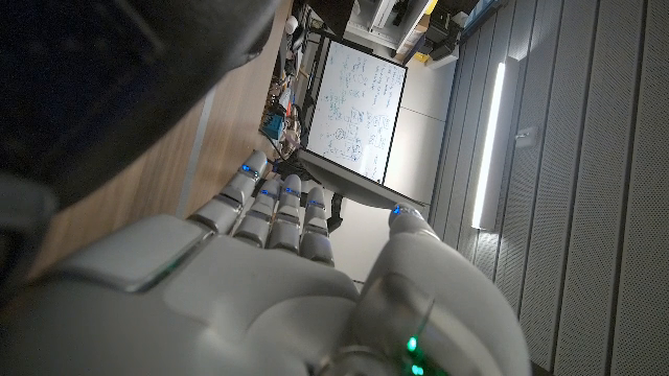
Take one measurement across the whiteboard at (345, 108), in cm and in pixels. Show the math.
Real size ≈ 75.7 cm
Edges: (317, 102), (395, 120)
Size in the image = √((395 - 317)² + (120 - 102)²) = 80 px
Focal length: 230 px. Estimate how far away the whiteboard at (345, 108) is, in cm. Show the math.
Depth = focal length · real size / size in the image = 230 · 75.7 / 80 = 217.6 cm
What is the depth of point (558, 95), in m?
1.460
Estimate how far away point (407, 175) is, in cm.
247.7
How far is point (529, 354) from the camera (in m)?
1.279
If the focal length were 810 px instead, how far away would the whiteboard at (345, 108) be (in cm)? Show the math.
Depth = focal length · real size / size in the image = 810 · 75.7 / 80 = 766.5 cm
